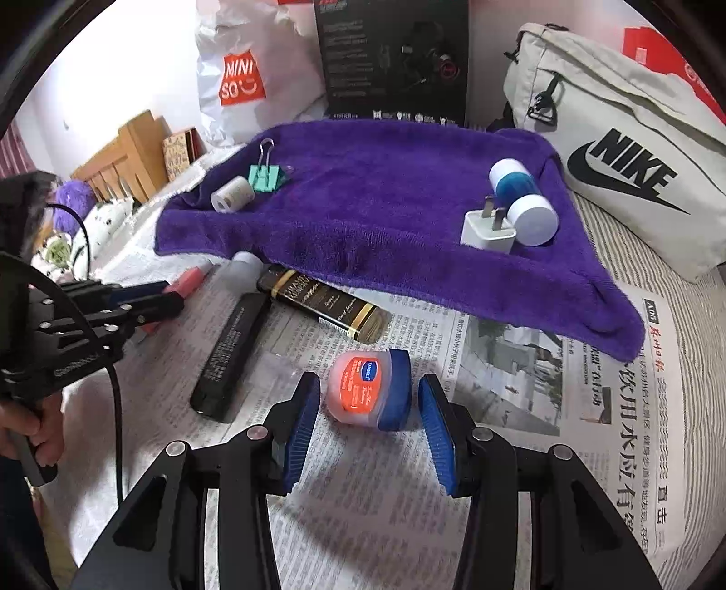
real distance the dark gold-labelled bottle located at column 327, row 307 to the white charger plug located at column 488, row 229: 10.1 centimetres
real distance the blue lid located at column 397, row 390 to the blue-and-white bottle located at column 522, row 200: 14.6 centimetres
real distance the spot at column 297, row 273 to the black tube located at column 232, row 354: 6.2 centimetres
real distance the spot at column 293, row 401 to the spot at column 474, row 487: 6.7 centimetres
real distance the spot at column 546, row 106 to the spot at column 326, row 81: 30.9 centimetres
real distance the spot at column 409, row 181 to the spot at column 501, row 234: 12.2 centimetres
